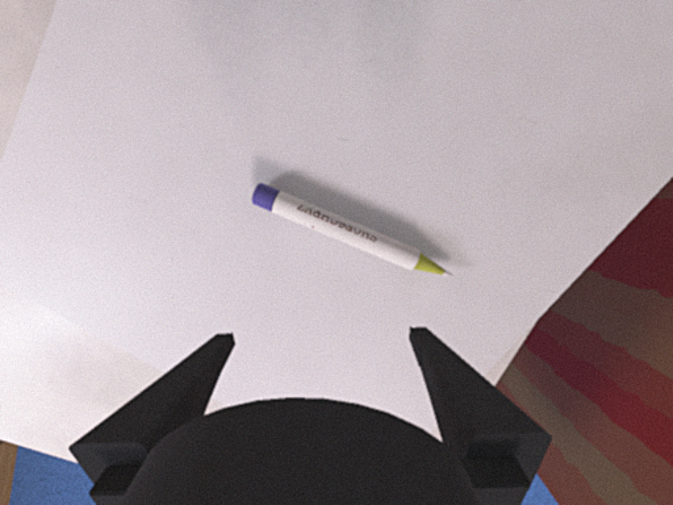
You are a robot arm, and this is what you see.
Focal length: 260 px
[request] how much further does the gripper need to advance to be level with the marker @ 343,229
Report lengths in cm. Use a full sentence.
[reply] The approach depth from the fingertips to the marker @ 343,229 is about 7.5cm.
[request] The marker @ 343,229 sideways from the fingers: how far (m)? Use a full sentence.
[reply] To be in line with the marker @ 343,229, the fingertips should slide 0.011m right.
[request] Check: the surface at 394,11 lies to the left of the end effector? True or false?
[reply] False
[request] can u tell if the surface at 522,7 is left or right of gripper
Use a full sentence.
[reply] With respect to the fingers, the surface at 522,7 is located on the right.
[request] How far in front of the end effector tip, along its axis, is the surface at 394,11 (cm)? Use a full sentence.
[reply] In the gripper's forward direction, the gap from the tips to the surface at 394,11 measures 11.2cm.
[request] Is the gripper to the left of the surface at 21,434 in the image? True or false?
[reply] False
